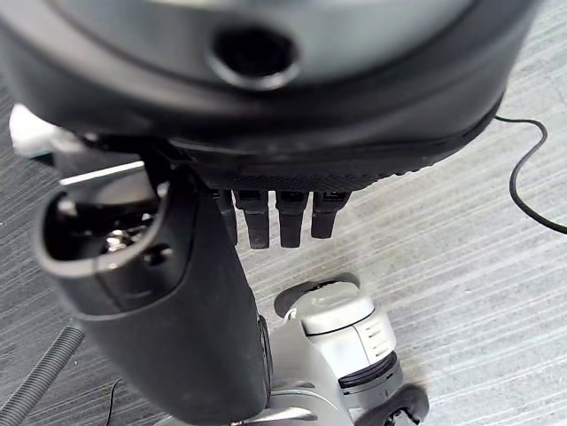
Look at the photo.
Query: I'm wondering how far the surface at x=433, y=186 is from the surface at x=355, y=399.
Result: Somewhere around 443 millimetres.
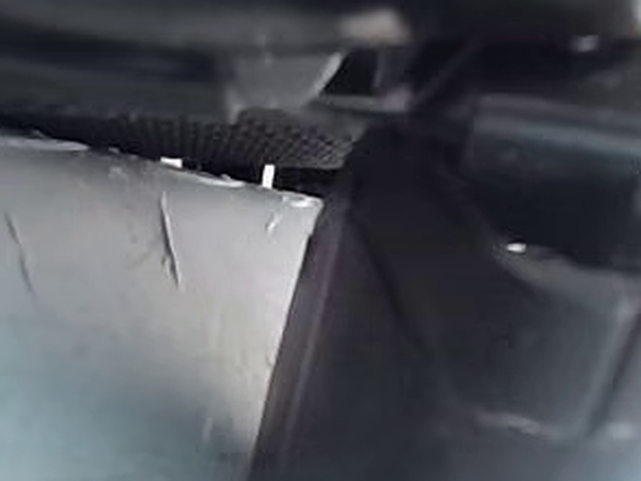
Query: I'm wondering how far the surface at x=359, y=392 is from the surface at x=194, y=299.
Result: Somewhere around 30 millimetres.
